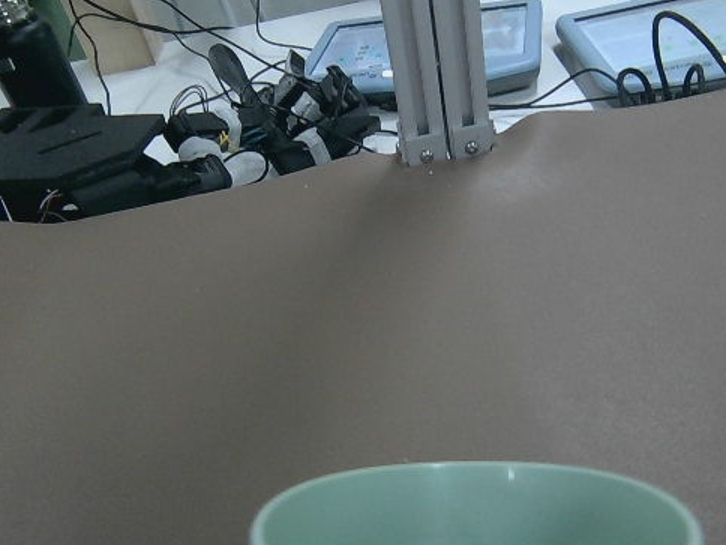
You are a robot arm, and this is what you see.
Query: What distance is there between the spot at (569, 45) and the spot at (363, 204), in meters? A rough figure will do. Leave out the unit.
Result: 0.47
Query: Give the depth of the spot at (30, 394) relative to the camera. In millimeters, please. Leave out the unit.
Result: 405
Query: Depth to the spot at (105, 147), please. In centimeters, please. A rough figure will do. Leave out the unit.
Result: 59
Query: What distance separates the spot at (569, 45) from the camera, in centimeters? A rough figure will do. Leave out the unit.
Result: 82
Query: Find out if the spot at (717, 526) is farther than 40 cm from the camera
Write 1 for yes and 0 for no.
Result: 0
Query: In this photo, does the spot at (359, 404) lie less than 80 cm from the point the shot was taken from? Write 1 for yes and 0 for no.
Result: 1
